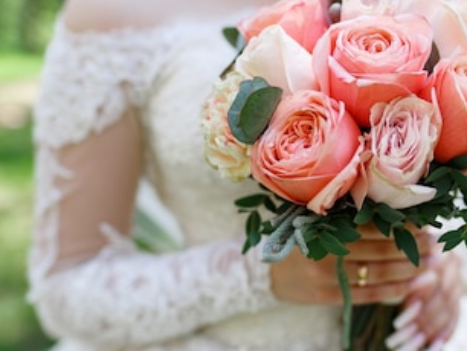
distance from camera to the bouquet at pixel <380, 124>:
68.1 cm
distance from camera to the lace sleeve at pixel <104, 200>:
93.4 cm
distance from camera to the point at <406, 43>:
69.5 cm
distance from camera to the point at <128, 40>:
91.3 cm
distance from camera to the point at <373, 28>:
70.3 cm
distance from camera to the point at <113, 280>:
90.6 cm
